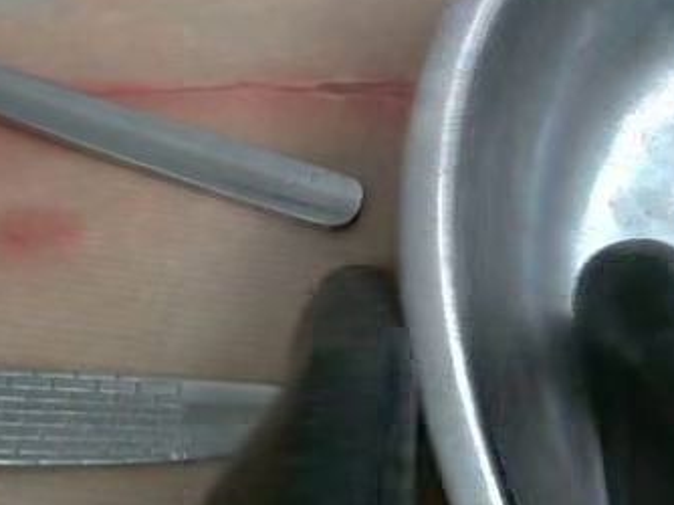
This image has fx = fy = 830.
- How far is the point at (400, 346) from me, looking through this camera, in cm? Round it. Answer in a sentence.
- Looking through the camera, the point at (400, 346) is about 8 cm away.
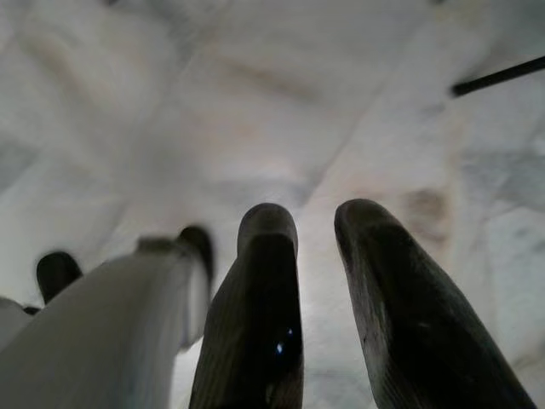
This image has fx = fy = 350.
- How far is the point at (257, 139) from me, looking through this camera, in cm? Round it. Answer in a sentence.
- Looking through the camera, the point at (257, 139) is about 62 cm away.
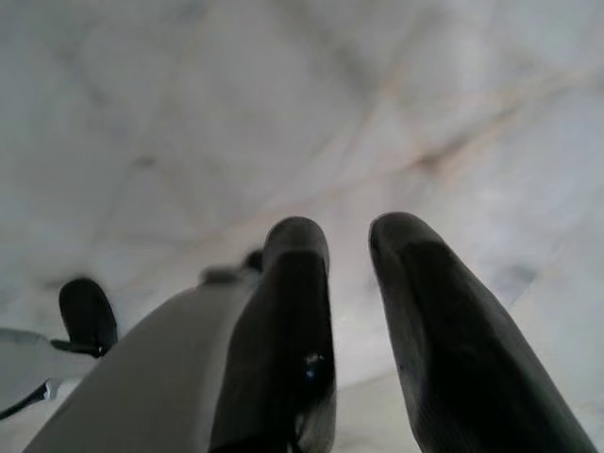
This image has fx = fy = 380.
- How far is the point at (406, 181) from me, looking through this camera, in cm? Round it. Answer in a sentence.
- Looking through the camera, the point at (406, 181) is about 62 cm away.
